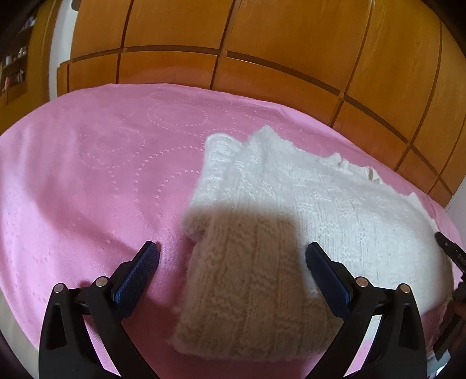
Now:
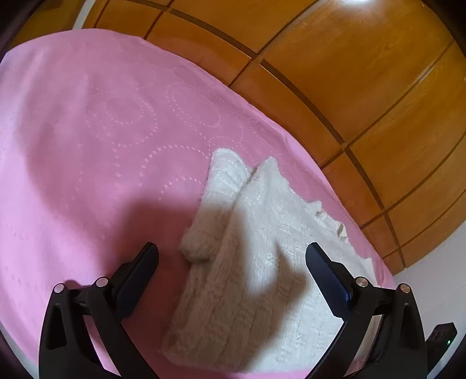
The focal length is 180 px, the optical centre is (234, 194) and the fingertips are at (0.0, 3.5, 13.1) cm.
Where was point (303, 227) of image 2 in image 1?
[321, 177]
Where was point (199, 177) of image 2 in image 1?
[195, 168]
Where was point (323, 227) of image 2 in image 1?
[349, 175]
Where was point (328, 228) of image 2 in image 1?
[356, 175]
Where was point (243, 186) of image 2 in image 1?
[235, 155]
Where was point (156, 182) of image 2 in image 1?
[152, 183]
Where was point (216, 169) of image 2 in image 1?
[208, 153]
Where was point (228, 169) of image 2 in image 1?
[219, 148]
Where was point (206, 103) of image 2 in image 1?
[190, 108]
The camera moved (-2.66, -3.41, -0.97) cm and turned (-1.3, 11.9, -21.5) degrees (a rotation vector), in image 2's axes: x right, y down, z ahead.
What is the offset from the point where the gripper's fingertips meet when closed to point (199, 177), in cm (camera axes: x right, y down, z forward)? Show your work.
Match in image 1: (195, 168)
Lens distortion: small
Without the rotation = (195, 168) rotated by (1.3, -11.9, 21.5) degrees = (168, 142)
Disparity in y = 142 - 177 = -35 px
Pixels from centre = 142 - 194 = -52 px
Depth = (focal length · move down - pixels from centre · move ahead) / disparity = (180 · (-3.41) - (-52) · (-0.97)) / (-35) = (-613.8 - 50.44) / (-35) = -664.24 / (-35) = 19.0 cm
Right of the camera = (x - centre x) · depth / focal length = (199 - 234) · 19.0 / 180 = -3.7 cm
Down from the camera = (y - centre y) · depth / focal length = (177 - 194) · 19.0 / 180 = -1.8 cm
From the fingertips = (right, down, depth) - fingertips = (-3.7, -1.8, 19.0) - (0.0, 3.5, 13.1) = (-3.7, -5.3, 5.9) cm
Would the fingertips close on that exact spot? no
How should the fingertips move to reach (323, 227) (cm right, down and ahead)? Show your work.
Match in image 1: (349, 175)
Lens distortion: too large to triangulate
Depth by eye ≈ 27.8 cm
Right of the camera ≈ 15.2 cm
Down from the camera ≈ 5.6 cm
From the fingertips = (right, down, depth) - fingertips = (15.2, 5.6, 27.8) - (0.0, 3.5, 13.1) = (15.2, 2.1, 14.7) cm
Would the fingertips close on that exact spot? no
